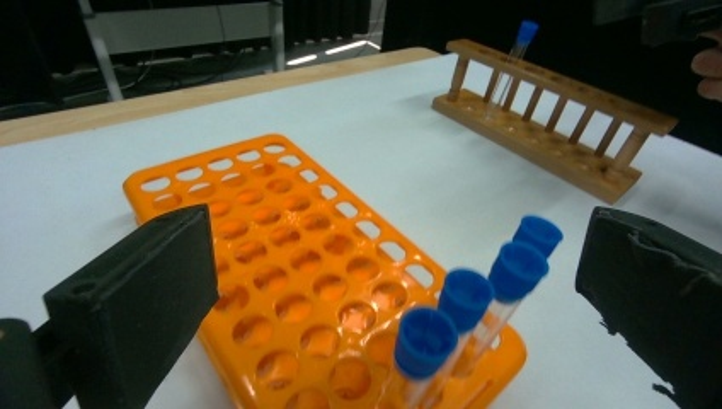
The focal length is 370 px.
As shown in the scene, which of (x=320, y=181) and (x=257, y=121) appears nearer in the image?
(x=320, y=181)

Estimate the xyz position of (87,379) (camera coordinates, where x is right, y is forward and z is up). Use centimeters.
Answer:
(-4.3, 5.8, -2.7)

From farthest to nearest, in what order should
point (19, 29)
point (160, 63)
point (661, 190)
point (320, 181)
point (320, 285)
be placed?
point (160, 63) → point (19, 29) → point (661, 190) → point (320, 181) → point (320, 285)

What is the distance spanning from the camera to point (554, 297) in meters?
0.269

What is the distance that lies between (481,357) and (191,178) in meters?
0.251

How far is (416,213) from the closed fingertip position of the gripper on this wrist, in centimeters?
21.5

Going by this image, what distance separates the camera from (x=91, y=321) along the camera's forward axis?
5.4 centimetres

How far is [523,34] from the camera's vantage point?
0.378 m

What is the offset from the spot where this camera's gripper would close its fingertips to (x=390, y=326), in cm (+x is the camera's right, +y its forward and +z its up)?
(0.5, 6.9, -5.2)

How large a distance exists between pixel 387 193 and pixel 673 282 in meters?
0.283

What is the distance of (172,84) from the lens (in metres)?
1.825

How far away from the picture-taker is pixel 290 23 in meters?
2.294

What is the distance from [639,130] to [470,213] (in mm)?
171

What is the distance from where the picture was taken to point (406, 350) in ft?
0.323

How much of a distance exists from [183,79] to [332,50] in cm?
99.9

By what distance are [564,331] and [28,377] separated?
0.909 feet

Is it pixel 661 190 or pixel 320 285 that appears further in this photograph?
pixel 661 190

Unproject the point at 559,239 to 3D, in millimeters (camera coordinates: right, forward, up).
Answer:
(76, 142, -13)

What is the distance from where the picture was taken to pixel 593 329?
0.251 metres

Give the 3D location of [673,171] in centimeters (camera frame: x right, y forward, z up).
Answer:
(36.6, 42.9, 4.0)

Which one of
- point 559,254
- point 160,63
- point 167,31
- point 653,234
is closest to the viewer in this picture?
point 653,234

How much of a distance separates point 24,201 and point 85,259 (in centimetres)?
9.1

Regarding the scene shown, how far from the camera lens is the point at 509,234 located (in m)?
0.316

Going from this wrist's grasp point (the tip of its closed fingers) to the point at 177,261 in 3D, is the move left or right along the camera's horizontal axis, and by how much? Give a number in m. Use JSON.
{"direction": "left", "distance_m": 0.047}

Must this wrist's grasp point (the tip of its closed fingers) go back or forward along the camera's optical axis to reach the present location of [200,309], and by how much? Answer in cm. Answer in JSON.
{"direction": "back", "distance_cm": 2.9}

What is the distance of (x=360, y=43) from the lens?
2631 millimetres

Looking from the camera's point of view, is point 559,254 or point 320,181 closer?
point 320,181
